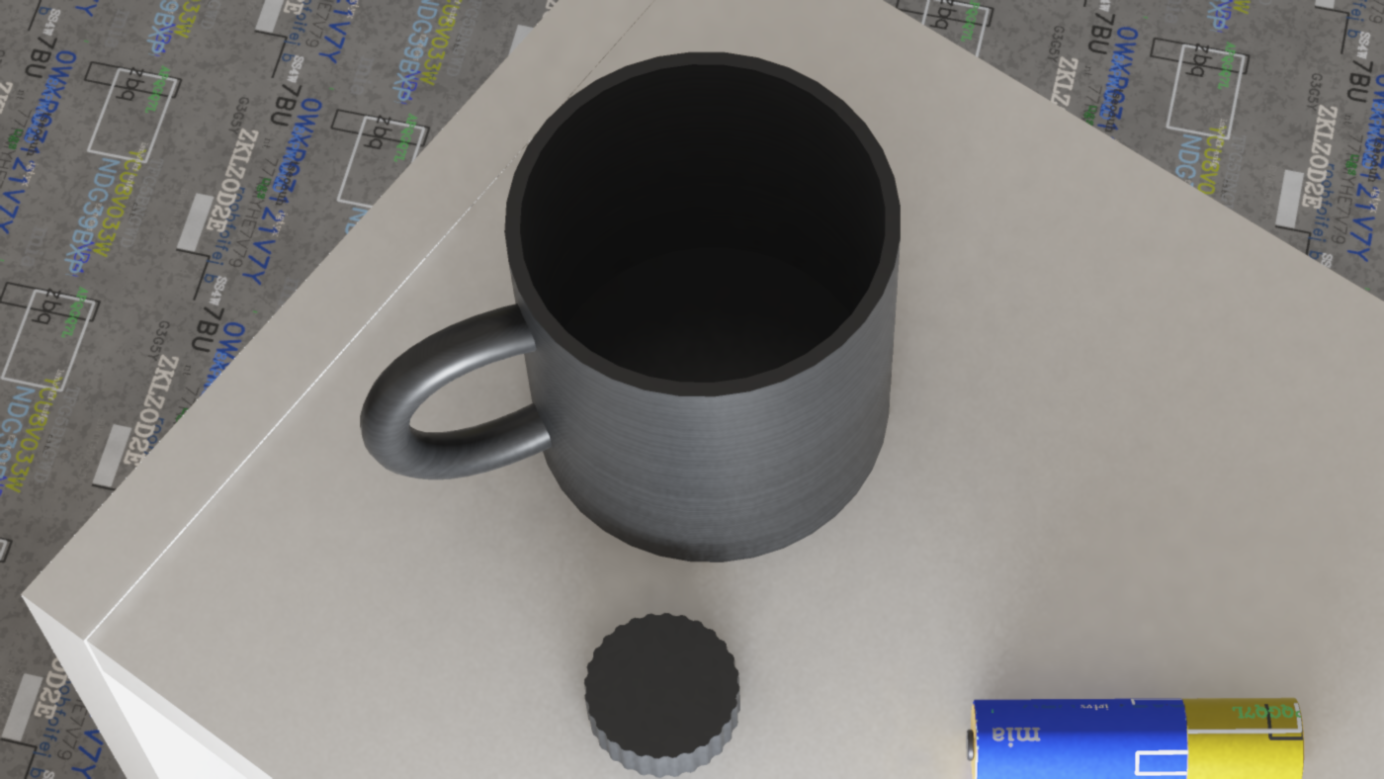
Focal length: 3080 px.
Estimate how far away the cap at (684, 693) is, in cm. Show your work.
Actual size ≈ 3.1 cm
Endpoints: (585, 699), (739, 690)
Apparent size = √((739 - 585)² + (699 - 690)²) = 154 px
Depth = focal length × actual size / apparent size = 3080 × 3.1 / 154 = 62.0 cm
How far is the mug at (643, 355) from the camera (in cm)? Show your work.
Actual size ≈ 10.6 cm
Endpoints: (592, 521), (738, 54)
Apparent size = √((738 - 592)² + (521 - 54)²) = 489 px
Depth = focal length × actual size / apparent size = 3080 × 10.6 / 489 = 66.8 cm
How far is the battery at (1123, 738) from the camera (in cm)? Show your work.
Actual size ≈ 6.7 cm
Endpoints: (966, 738), (1303, 738)
Apparent size = 1303 - 966 = 337 px
Depth = focal length × actual size / apparent size = 3080 × 6.7 / 337 = 61.2 cm
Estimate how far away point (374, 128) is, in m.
2.345
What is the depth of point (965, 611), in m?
0.644
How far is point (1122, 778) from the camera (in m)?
0.614
